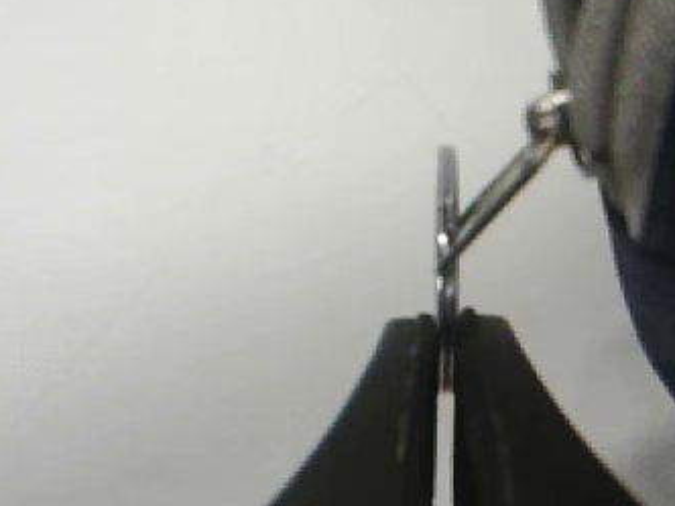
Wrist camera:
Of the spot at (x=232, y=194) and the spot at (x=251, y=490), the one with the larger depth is the spot at (x=232, y=194).
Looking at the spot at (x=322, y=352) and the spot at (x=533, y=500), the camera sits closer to the spot at (x=533, y=500).
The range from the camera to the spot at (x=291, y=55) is 26 centimetres.
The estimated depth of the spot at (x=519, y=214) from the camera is 22 centimetres.
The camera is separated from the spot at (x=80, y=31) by 29 centimetres.
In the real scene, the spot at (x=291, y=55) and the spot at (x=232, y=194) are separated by 4 centimetres, point to point.
